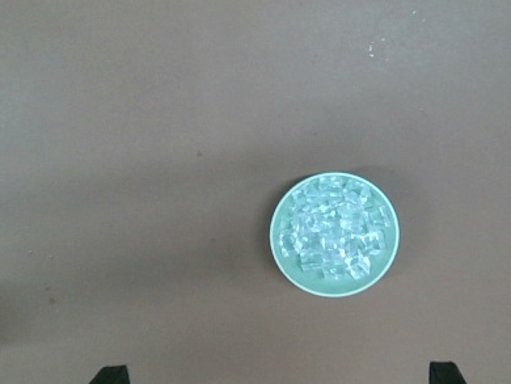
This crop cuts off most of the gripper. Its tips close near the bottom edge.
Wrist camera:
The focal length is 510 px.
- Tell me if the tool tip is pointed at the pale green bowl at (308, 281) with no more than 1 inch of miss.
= No.
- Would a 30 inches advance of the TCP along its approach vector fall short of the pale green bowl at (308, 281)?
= No.
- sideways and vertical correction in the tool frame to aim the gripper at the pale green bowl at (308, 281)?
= Right: 0.4 inches / down: 3.3 inches.
